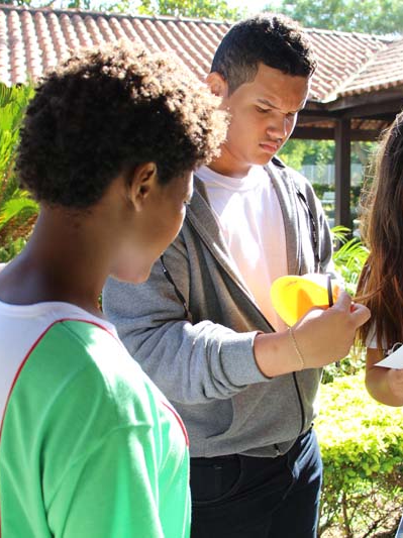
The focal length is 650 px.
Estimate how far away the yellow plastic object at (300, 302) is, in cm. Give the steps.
Endpoints: (270, 288), (340, 288)
Physical span ~ 16.2 cm
Apparent span = 340 - 270 = 70 px
Depth = focal length * physical span / apparent span = 650 * 16.2 / 70 = 150.4 cm
